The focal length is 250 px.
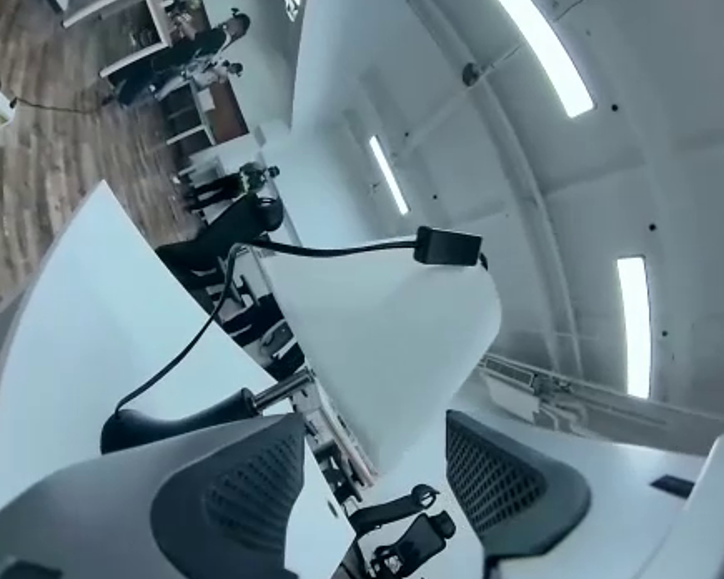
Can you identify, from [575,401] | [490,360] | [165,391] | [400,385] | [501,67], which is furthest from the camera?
[490,360]

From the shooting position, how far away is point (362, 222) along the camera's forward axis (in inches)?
184.35

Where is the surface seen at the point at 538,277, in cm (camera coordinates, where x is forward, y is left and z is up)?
(249.0, -200.3, 14.1)

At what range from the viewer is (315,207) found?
443.1 centimetres

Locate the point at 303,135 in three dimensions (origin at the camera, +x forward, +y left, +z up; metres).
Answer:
(4.288, 1.127, 2.910)

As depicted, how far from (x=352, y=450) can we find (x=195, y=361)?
83.72 inches

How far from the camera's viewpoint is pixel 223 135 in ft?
12.873

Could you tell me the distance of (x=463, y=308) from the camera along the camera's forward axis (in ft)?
0.654

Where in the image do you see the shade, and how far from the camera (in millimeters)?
[381,345], 185 millimeters

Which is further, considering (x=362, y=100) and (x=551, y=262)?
(x=362, y=100)

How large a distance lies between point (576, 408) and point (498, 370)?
1.225 metres

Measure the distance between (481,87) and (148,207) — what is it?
3750 millimetres

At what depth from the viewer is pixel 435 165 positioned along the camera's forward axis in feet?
11.076

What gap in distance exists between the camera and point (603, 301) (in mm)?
2047

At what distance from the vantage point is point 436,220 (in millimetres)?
3795

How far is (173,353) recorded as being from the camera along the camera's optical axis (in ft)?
1.191

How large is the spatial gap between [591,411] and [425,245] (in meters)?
3.772

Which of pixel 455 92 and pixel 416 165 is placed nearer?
pixel 455 92
